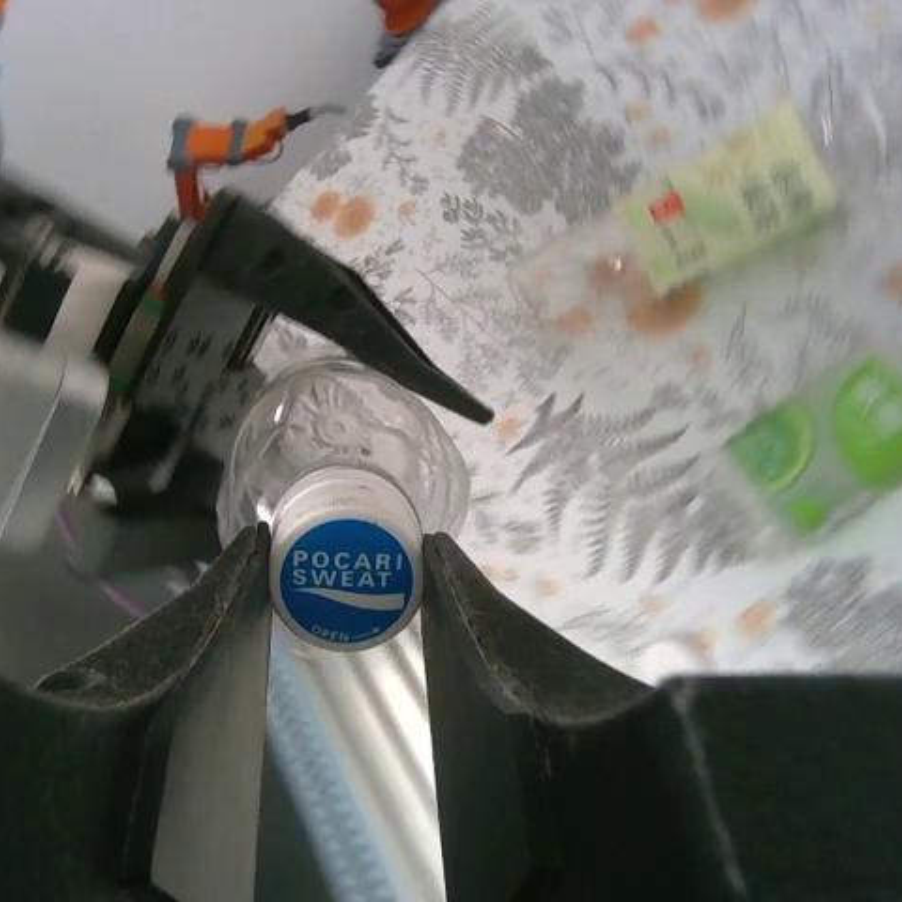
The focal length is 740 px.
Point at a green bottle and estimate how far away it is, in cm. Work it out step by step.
Pixel: (840, 442)
Opposite edges: (797, 392), (866, 507)
Apparent size = sqrt((866 - 797)^2 + (507 - 392)^2) = 134 px
Actual size: about 5.9 cm
Depth = focal length * actual size / apparent size = 740 * 5.9 / 134 = 32.6 cm
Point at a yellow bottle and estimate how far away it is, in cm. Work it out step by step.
Pixel: (722, 198)
Opposite edges: (656, 179), (711, 273)
Apparent size = sqrt((711 - 656)^2 + (273 - 179)^2) = 109 px
Actual size: about 6.1 cm
Depth = focal length * actual size / apparent size = 740 * 6.1 / 109 = 41.4 cm
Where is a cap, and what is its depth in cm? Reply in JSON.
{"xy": [344, 568], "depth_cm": 11.7}
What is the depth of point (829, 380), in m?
0.338
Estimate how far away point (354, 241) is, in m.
0.625
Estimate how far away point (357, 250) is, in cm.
61.9
